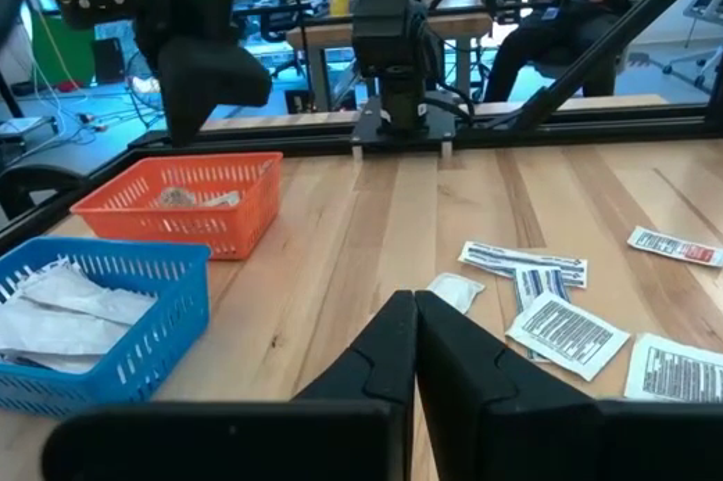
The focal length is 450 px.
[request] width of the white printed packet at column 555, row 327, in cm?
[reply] 5.7 cm
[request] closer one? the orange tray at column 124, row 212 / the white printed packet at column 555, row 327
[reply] The white printed packet
